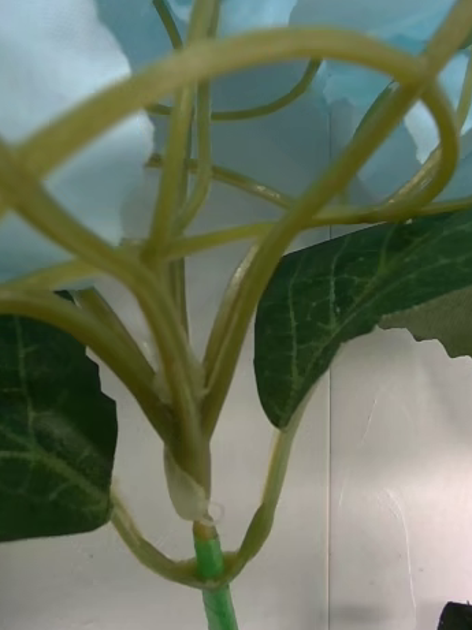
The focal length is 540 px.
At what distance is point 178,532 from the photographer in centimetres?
10.2

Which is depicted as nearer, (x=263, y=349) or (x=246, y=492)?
(x=263, y=349)

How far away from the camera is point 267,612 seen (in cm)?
10.5

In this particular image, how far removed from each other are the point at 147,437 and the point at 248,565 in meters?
0.03

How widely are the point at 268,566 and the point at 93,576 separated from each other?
0.04 meters

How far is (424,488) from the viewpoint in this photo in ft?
0.37

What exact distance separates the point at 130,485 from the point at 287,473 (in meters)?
0.03

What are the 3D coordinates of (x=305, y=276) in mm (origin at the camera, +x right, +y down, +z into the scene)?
(10, -5, 79)

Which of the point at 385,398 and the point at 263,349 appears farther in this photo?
the point at 385,398

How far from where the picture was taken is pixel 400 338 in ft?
0.36

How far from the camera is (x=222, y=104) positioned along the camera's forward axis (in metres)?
0.10

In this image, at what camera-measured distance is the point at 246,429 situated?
0.343 feet

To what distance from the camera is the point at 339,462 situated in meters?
0.11

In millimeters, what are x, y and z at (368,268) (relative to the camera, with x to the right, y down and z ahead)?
(17, -6, 73)

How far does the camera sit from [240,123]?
0.343 ft

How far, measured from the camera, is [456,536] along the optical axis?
0.370 feet

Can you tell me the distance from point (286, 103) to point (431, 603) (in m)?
0.11

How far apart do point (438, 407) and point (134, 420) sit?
0.204 ft

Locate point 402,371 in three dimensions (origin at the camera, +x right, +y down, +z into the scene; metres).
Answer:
(0.034, 0.012, 0.111)

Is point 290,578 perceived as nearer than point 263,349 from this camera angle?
No
